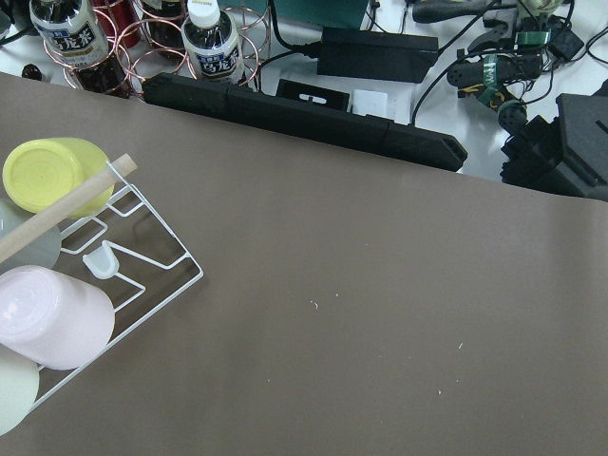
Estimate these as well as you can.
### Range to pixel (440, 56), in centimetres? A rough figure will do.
Close to 69 centimetres.

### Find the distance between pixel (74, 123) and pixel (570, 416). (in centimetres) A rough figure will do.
~65 centimetres

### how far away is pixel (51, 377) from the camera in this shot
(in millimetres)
443 millimetres.

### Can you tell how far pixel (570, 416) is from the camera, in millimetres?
I'd estimate 474 millimetres.

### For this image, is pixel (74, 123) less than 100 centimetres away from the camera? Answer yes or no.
Yes

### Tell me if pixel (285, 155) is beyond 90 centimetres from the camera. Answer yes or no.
No

